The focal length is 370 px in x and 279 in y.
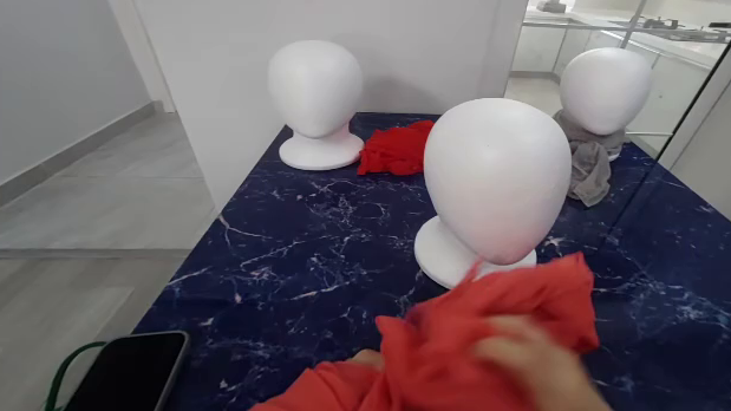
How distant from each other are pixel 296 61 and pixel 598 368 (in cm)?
62.8

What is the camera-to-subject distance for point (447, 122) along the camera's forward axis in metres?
0.377

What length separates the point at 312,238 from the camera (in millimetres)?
572

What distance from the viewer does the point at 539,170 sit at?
0.339m

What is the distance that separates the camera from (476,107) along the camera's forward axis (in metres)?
0.368

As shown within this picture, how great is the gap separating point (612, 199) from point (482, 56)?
0.465 meters

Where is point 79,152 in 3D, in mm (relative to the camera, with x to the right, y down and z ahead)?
(-1555, -415, 2268)

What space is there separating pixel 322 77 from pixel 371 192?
0.265 metres

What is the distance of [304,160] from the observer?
0.686 m

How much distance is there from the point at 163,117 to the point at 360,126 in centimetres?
214.2

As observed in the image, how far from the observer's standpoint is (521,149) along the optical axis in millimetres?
333

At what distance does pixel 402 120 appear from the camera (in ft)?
2.821

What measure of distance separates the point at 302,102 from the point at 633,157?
678 millimetres

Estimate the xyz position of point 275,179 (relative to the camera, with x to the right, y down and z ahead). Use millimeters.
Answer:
(-154, -63, 683)

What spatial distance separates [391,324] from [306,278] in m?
0.209

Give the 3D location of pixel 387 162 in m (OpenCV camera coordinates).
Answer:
(0.040, -0.100, 0.668)

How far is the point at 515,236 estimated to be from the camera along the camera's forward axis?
0.365 meters

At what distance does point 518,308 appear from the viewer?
1.061ft
